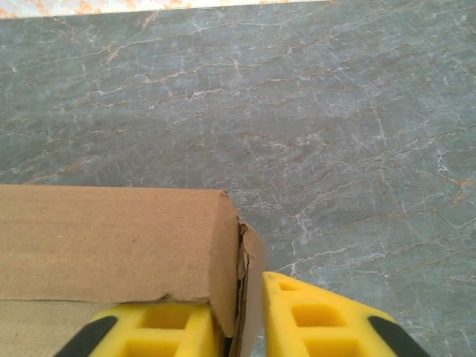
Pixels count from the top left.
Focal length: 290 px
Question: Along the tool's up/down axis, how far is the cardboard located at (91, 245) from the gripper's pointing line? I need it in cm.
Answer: 2.1 up

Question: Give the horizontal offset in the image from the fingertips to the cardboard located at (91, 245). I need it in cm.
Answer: 4.1 left

